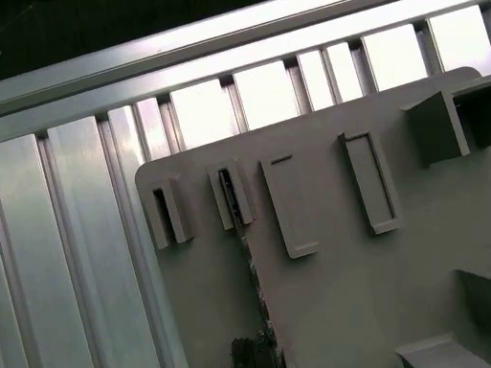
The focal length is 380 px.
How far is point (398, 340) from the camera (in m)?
0.212
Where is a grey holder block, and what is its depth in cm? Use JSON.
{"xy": [365, 155], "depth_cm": 20.6}
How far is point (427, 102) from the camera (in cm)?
19.0
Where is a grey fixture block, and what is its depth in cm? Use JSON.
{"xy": [473, 115], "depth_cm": 20.7}
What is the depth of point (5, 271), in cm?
23.1
